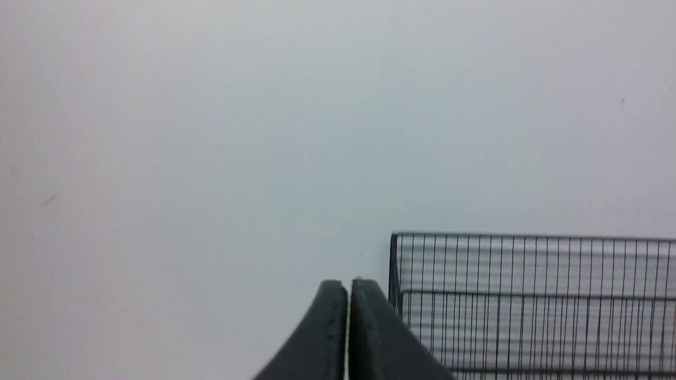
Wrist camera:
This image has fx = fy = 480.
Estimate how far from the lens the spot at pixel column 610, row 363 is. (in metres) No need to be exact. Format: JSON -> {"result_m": 0.59}
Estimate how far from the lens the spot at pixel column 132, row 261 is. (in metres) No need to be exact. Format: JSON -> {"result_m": 0.55}
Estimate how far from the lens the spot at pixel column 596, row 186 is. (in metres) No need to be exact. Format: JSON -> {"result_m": 0.56}
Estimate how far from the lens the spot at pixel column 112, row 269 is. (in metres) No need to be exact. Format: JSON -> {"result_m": 0.55}
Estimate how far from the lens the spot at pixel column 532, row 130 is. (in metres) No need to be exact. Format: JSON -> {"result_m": 0.55}
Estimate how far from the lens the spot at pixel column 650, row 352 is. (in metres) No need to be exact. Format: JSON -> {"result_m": 0.59}
